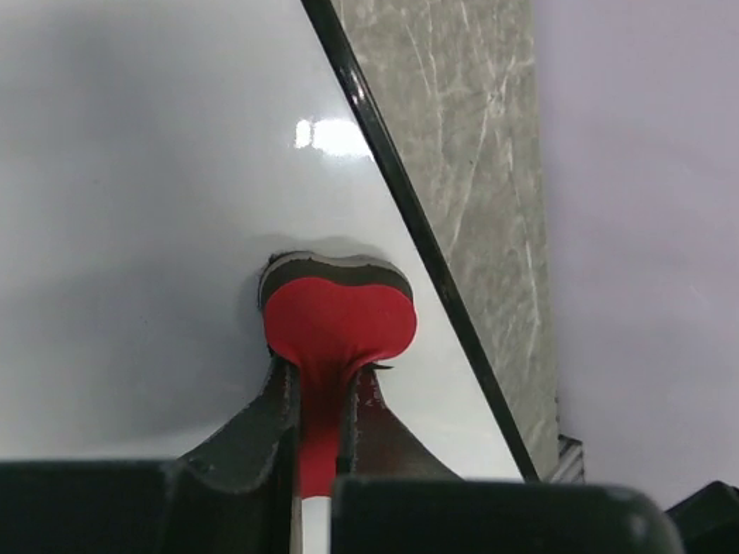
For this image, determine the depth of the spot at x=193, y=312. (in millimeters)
Roughly 127 millimeters
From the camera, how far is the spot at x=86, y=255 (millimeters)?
Roughly 112 millimeters
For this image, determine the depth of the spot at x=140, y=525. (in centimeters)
Roughly 3.1 centimeters
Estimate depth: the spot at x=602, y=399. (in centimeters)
Roughly 70.0 centimeters
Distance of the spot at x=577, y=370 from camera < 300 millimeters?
No
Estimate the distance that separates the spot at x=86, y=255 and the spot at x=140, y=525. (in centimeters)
Roughly 9.5 centimeters
